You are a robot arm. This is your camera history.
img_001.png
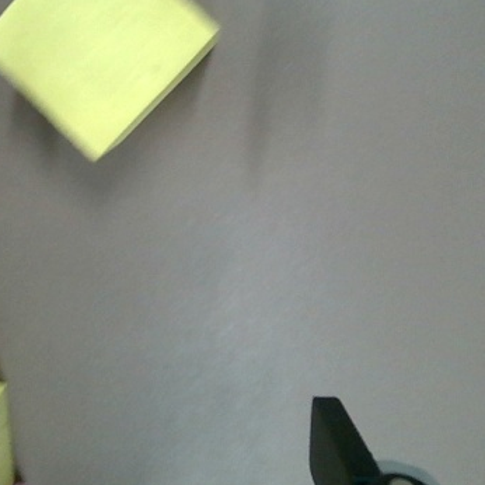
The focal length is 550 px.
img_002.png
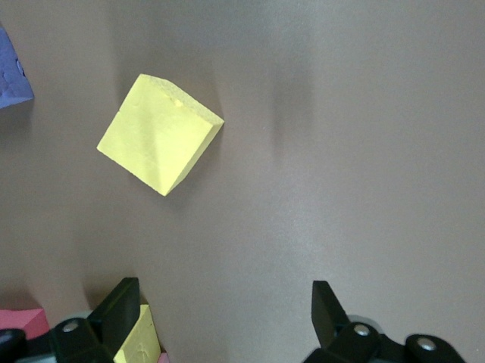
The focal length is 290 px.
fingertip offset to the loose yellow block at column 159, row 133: left 5 cm / up 9 cm / forward 5 cm
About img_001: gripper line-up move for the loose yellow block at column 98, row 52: left 2 cm / up 12 cm
